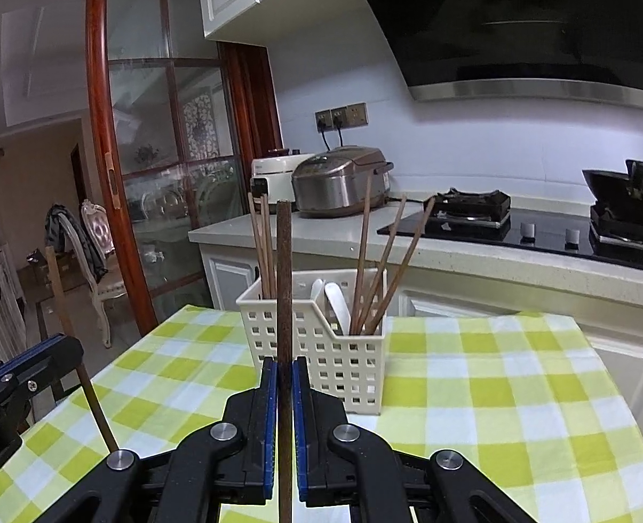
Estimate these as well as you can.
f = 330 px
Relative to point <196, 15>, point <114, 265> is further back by 45.8 in.
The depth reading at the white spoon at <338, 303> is 14.4 in.
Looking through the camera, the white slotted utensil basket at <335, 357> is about 12.7 in away.
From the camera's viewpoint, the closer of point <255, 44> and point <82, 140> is point <255, 44>.
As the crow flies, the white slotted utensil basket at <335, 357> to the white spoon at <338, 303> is 2.6 in.
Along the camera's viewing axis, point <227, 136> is 58.0 in out.
